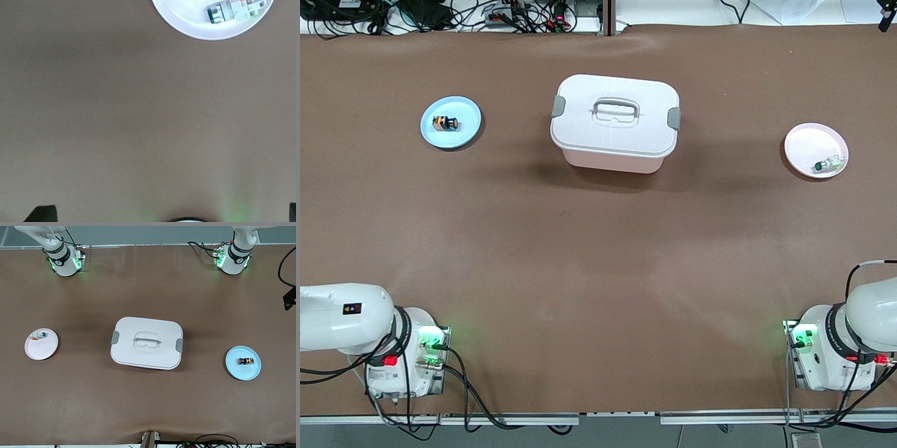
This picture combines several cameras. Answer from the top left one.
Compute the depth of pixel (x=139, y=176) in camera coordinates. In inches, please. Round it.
Approximately 28 inches.
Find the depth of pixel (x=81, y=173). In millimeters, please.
It's about 730 millimeters away.
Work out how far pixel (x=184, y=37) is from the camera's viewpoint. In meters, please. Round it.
0.59 meters from the camera.
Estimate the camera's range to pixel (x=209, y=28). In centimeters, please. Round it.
Looks like 56 centimeters.
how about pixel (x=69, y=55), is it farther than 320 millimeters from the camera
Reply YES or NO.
YES
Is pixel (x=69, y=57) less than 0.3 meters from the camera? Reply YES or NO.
NO
